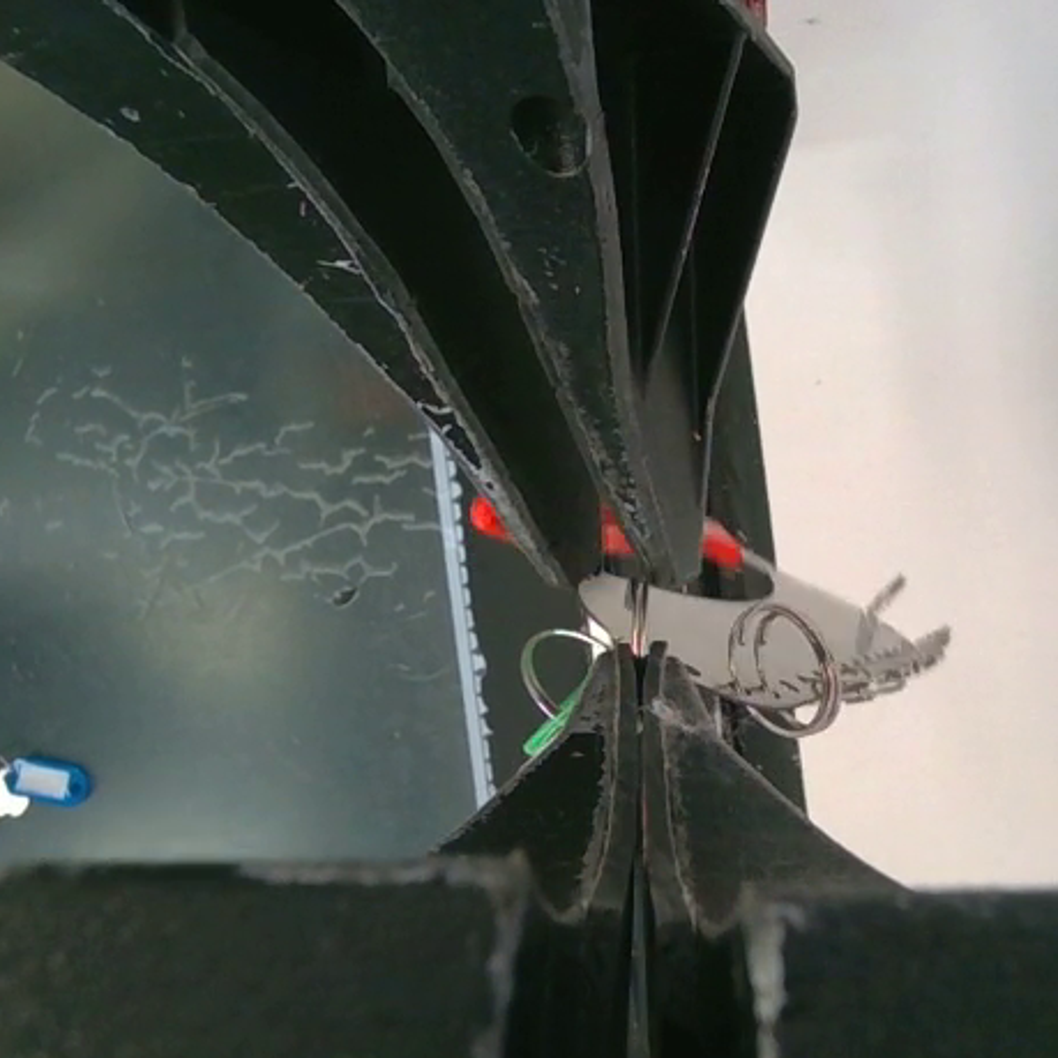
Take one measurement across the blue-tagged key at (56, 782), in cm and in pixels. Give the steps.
True size ~ 4.7 cm
Edges: (8, 772), (90, 789)
Size in the image = sqrt((90 - 8)**2 + (789 - 772)**2) = 84 px
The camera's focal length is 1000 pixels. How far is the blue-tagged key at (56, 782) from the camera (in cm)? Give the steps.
Distance = focal length * true size / size in the image = 1000 * 4.7 / 84 = 56.0 cm
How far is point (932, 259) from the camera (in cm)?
46.5
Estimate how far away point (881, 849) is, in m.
0.472
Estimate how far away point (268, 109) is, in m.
0.100
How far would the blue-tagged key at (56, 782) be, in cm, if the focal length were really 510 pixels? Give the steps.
Distance = focal length * true size / size in the image = 510 * 4.7 / 84 = 28.5 cm
